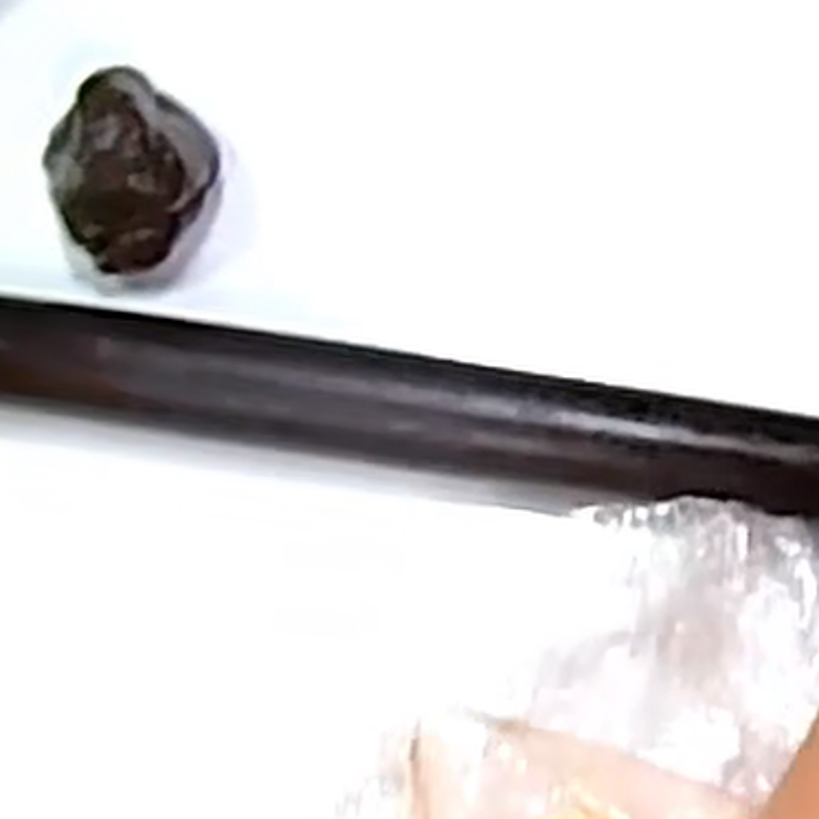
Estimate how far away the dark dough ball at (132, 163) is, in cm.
39.9
